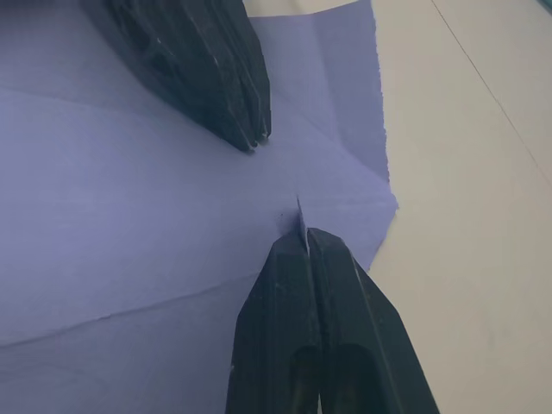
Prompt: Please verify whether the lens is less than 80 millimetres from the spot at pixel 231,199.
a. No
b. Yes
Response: a.

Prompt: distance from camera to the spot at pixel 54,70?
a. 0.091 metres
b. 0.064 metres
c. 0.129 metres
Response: a.

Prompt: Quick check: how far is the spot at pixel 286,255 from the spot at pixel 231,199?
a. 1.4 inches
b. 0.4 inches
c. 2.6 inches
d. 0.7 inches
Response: a.

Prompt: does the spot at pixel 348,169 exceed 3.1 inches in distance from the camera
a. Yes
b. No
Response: a.

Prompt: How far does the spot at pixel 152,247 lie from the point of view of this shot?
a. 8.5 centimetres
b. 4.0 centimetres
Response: a.

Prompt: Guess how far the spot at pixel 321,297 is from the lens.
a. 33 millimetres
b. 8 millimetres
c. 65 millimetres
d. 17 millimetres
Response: c.

